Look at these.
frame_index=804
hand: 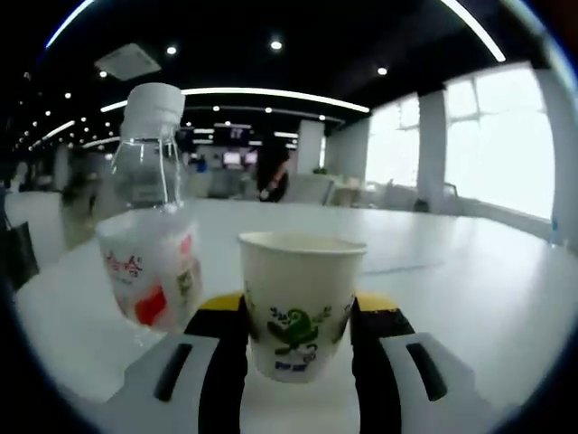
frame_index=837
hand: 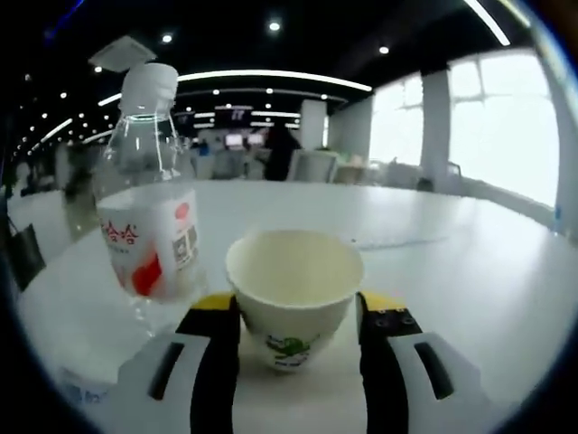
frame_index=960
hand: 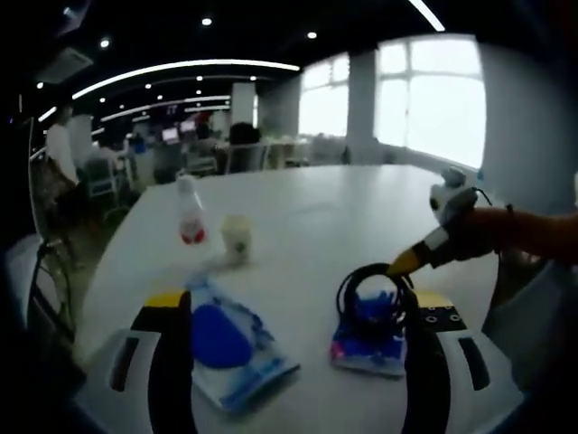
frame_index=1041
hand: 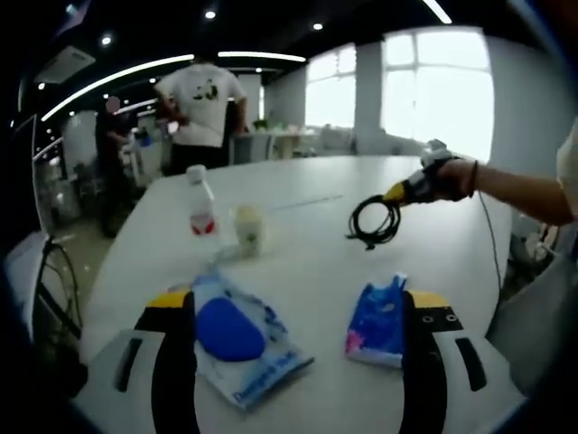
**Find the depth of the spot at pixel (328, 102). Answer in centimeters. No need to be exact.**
around 346 centimetres

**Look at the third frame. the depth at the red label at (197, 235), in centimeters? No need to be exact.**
around 29 centimetres

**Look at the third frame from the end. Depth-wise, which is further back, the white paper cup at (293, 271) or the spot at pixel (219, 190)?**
the spot at pixel (219, 190)

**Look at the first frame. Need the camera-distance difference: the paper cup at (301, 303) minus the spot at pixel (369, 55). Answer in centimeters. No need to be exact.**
around -201 centimetres

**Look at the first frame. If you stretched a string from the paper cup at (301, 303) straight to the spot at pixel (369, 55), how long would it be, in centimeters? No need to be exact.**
around 338 centimetres

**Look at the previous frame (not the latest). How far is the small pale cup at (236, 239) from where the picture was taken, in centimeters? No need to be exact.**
around 32 centimetres

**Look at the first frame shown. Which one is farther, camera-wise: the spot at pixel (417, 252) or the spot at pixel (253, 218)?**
the spot at pixel (253, 218)

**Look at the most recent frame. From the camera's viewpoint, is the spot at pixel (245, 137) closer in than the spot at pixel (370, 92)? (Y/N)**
Y

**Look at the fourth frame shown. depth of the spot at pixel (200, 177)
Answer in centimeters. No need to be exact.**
around 27 centimetres

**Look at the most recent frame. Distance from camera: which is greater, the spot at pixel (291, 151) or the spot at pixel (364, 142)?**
the spot at pixel (291, 151)

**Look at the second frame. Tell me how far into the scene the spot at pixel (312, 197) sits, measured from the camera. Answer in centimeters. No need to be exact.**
around 57 centimetres

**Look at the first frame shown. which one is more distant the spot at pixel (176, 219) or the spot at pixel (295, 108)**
the spot at pixel (295, 108)

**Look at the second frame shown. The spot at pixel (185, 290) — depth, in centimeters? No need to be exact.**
around 8 centimetres

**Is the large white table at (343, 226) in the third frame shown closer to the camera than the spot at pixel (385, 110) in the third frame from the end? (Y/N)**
Y

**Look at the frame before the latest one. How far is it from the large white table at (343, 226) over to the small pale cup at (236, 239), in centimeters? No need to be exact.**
around 30 centimetres

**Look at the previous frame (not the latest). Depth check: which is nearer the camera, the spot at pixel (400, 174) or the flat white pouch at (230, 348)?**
the flat white pouch at (230, 348)

